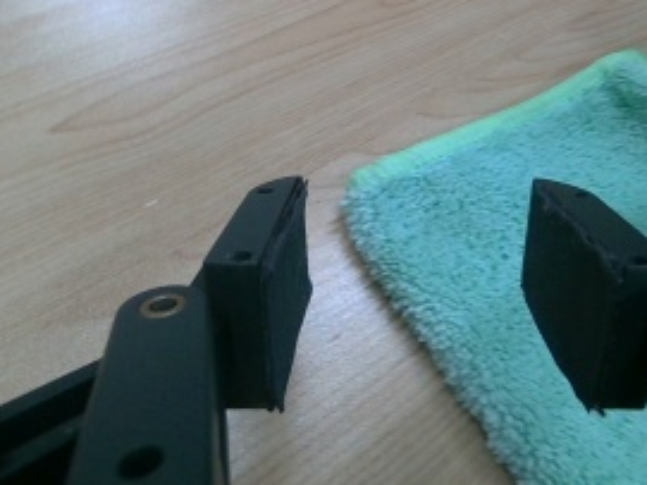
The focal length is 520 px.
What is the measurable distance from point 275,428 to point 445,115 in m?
0.116

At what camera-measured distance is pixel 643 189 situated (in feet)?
0.530

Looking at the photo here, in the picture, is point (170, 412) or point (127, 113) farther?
point (127, 113)

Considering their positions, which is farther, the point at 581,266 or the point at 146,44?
the point at 146,44

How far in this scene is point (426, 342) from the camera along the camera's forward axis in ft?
0.450

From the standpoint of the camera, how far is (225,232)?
85 millimetres

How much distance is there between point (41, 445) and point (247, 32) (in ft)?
0.511

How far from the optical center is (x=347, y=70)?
183 millimetres

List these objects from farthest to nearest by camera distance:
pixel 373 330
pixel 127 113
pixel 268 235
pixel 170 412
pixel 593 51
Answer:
pixel 593 51, pixel 127 113, pixel 373 330, pixel 268 235, pixel 170 412

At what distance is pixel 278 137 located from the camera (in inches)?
6.58

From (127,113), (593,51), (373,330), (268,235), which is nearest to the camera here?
(268,235)

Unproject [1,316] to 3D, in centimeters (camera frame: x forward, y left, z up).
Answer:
(13.6, 7.7, -1.8)

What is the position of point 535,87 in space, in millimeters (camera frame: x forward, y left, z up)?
(189, -82, 60)

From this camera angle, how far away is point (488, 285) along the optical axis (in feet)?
0.464

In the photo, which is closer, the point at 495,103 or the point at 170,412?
the point at 170,412

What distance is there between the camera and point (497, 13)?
0.206 metres

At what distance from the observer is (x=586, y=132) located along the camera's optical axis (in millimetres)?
168

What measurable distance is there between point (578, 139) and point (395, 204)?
0.241 feet

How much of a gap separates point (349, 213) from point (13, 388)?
9.1cm

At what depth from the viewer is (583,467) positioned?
0.127m

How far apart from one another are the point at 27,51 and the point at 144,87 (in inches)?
1.50

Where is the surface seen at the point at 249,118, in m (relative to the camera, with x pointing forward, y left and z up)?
(0.170, 0.023, 0.040)

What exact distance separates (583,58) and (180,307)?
196 millimetres
